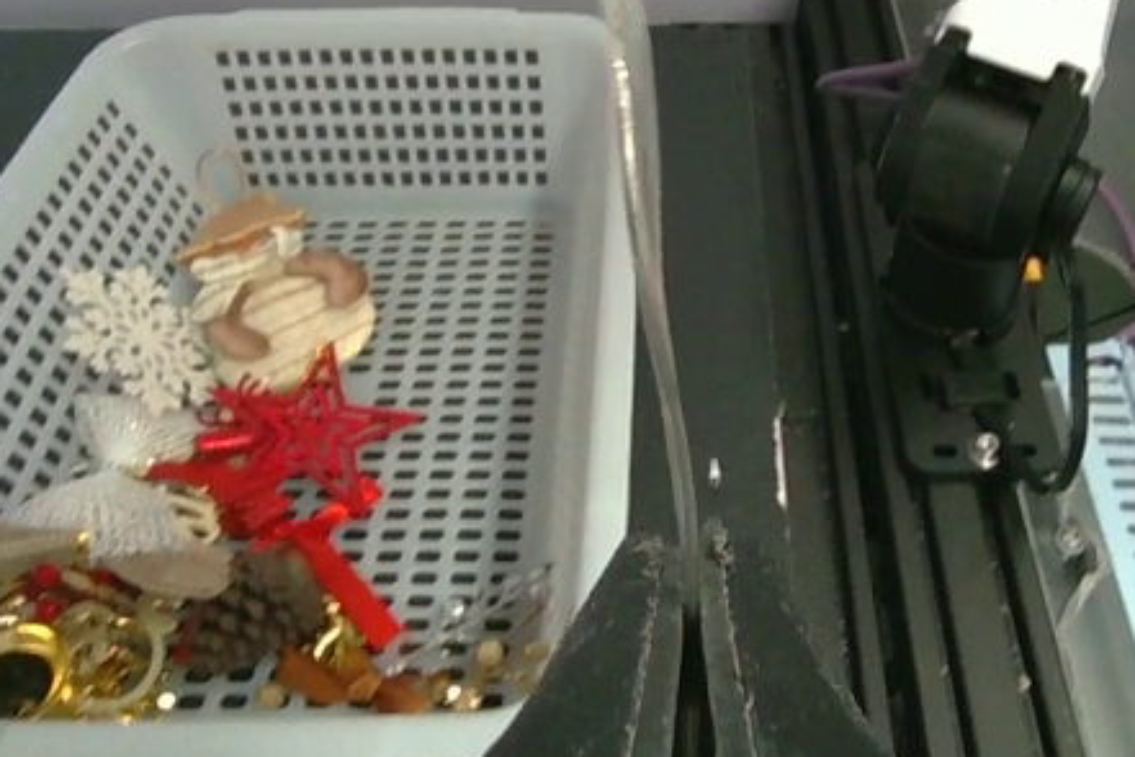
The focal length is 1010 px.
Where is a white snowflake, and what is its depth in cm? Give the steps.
Location: (132, 336)
Edge pixels: (65, 276), (209, 388)
Span in the image = sqrt((209 - 65)**2 + (388 - 276)**2) = 182 px
Physical span ~ 7.6 cm
Depth = focal length * physical span / span in the image = 1010 * 7.6 / 182 = 42.2 cm
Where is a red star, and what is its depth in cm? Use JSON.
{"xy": [276, 441], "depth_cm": 42.9}
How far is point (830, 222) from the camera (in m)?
0.559
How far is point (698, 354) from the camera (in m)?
0.493
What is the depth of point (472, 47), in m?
0.504
